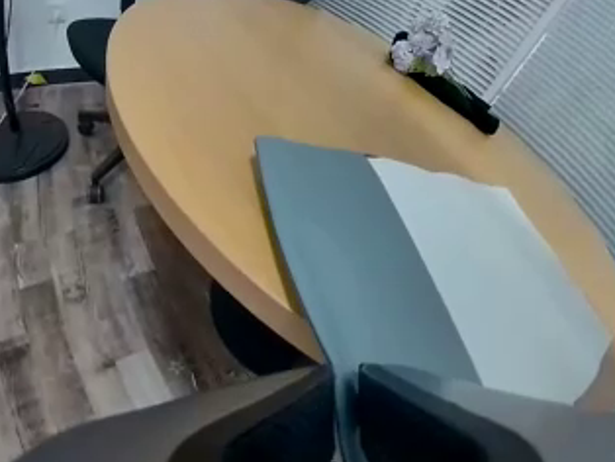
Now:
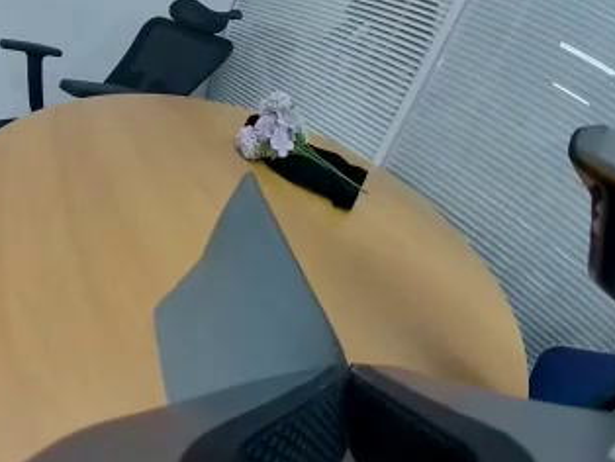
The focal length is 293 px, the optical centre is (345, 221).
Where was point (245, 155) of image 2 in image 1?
[399, 68]
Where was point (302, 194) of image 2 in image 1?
[449, 115]
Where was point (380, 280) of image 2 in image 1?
[531, 200]
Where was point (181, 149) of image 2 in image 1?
[343, 51]
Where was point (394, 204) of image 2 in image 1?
[508, 145]
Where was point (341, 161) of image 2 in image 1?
[472, 94]
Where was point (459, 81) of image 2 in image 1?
[572, 42]
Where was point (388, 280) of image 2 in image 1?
[535, 202]
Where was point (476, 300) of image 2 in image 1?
[586, 238]
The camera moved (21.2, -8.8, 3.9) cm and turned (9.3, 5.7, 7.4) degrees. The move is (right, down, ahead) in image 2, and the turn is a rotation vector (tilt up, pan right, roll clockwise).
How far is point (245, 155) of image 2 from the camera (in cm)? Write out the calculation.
Same point in image 1: (399, 68)
Lens distortion: too large to triangulate
Estimated depth ≈ 57.0 cm
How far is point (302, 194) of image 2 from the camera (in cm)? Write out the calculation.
Same point in image 1: (449, 115)
Lens distortion: too large to triangulate
Estimated depth ≈ 55.8 cm
